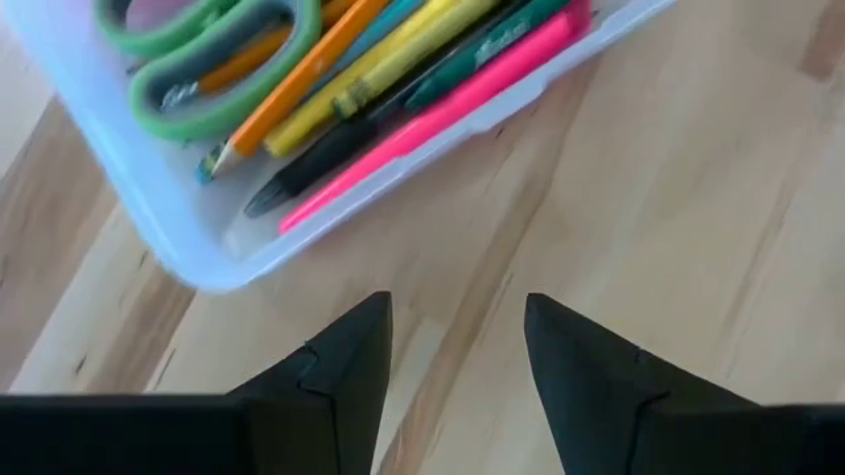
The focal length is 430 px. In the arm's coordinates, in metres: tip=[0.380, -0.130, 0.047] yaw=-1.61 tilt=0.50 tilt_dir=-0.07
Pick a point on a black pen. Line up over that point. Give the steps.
Black pen: at (383, 116)
Spot straight below the gripper: (450, 312)
Offset right in the image ~ -0.025 m
Offset up in the image ~ 0.070 m
Image right, in the arm's axes = (cos(yaw), sin(yaw)) = (cos(-1.61), sin(-1.61)) = (-0.039, -0.999)
Image up, in the arm's axes = (-sin(yaw), cos(yaw)) = (0.999, -0.039)
Move = offset right * image right + offset up * image up = -0.025 * (-0.039, -0.999) + 0.070 * (0.999, -0.039) = (0.071, 0.022) m
Target = tip + move = (0.380, -0.130) + (0.071, 0.022) = (0.451, -0.108) m
Length of the move = sqrt(0.071**2 + 0.022**2) = 0.074 m
Lined up before moving (within 0.02 m)? 0.074 >= 0.02, so no
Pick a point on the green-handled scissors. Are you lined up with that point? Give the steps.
Green-handled scissors: at (213, 27)
Spot straight below the gripper: (450, 312)
Offset right in the image ~ -0.084 m
Offset up in the image ~ 0.100 m
Image right, in the arm's axes = (cos(yaw), sin(yaw)) = (cos(-1.61), sin(-1.61)) = (-0.039, -0.999)
Image up, in the arm's axes = (-sin(yaw), cos(yaw)) = (0.999, -0.039)
Move = offset right * image right + offset up * image up = -0.084 * (-0.039, -0.999) + 0.100 * (0.999, -0.039) = (0.103, 0.080) m
Target = tip + move = (0.380, -0.130) + (0.103, 0.080) = (0.483, -0.050) m
Length of the move = sqrt(0.103**2 + 0.080**2) = 0.130 m
Lined up (within 0.02 m)? 0.130 >= 0.02, so no
